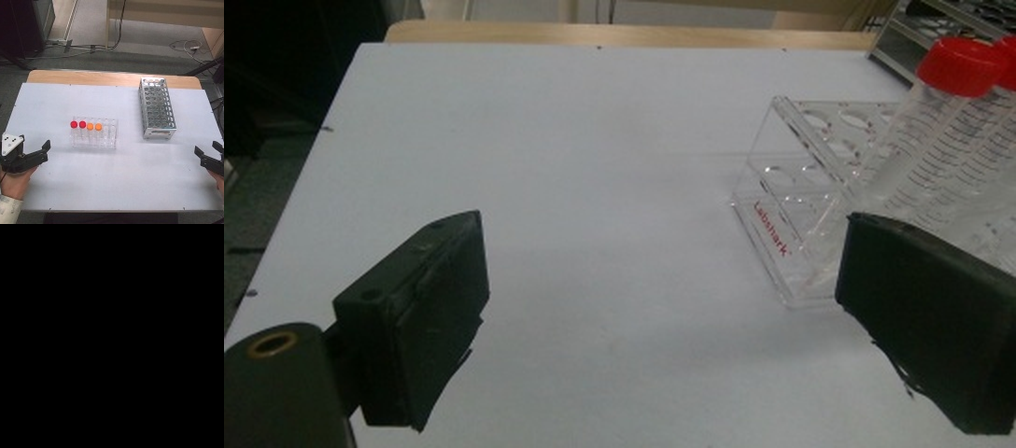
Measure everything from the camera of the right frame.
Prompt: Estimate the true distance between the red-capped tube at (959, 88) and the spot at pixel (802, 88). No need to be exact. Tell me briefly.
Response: approx 268 mm

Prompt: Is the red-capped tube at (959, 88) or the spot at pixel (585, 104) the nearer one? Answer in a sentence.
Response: It's the red-capped tube at (959, 88).

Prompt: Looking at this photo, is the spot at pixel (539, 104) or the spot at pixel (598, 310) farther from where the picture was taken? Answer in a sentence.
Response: I'd go with the spot at pixel (539, 104).

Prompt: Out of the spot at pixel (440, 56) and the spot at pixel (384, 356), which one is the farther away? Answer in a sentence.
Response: My answer is the spot at pixel (440, 56).

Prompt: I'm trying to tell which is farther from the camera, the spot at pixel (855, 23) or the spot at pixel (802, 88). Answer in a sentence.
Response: The spot at pixel (855, 23) is the farther one.

